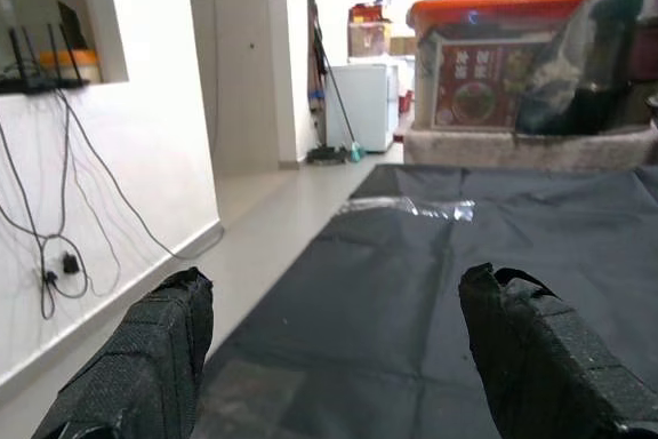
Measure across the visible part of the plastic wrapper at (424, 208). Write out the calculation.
Physical span ≈ 16.1 cm
Opposite edges: (345, 204), (473, 211)
Apparent span = √((473 − 345)² + (211 − 204)²) = 128 px
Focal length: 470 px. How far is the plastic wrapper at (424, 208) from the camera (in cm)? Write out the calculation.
Distance = focal length × physical span / apparent span = 470 × 16.1 / 128 = 59.1 cm
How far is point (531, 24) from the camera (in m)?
0.974
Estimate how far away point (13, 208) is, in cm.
129.6
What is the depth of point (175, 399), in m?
0.079
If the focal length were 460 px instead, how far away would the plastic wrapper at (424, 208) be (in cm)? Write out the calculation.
Distance = focal length × physical span / apparent span = 460 × 16.1 / 128 = 57.9 cm
